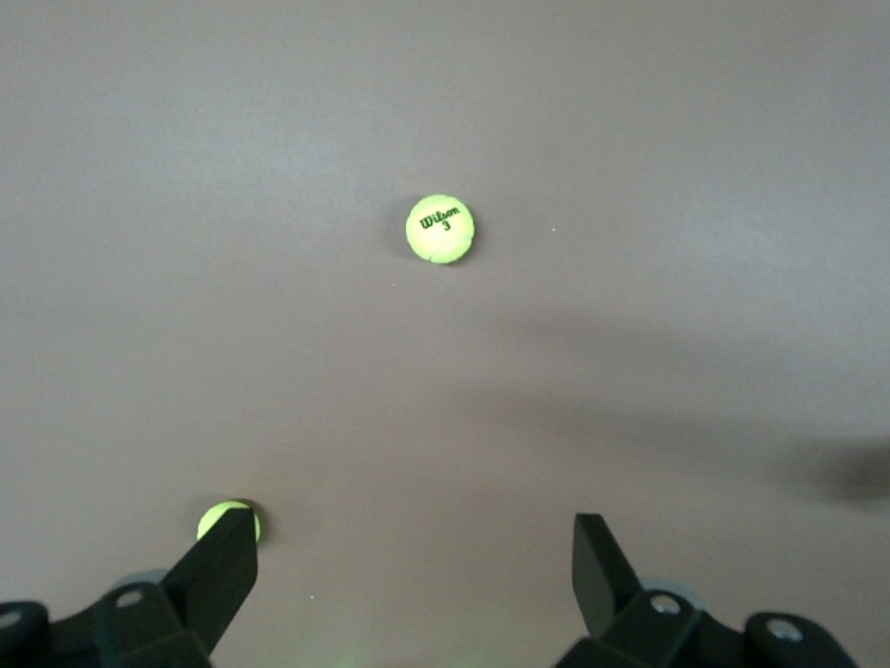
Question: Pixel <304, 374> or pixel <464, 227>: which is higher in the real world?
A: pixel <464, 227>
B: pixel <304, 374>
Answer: A

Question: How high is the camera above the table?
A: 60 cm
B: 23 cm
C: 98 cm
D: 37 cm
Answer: A

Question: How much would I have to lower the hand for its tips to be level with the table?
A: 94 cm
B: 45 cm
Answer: B

